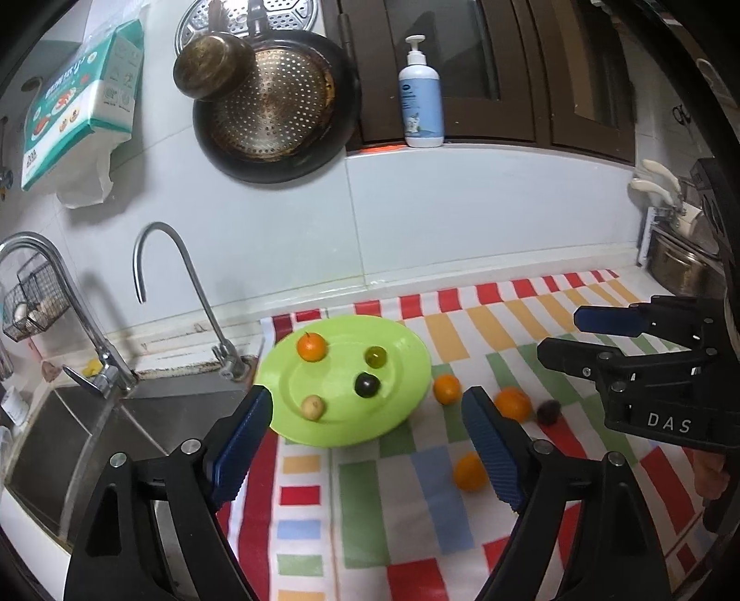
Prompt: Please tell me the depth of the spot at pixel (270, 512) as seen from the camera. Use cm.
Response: 20.8 centimetres.

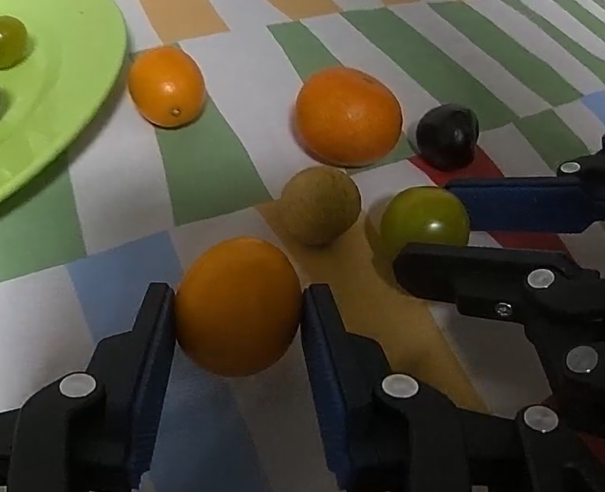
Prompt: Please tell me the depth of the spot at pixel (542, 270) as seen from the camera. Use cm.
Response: 10.9 centimetres.

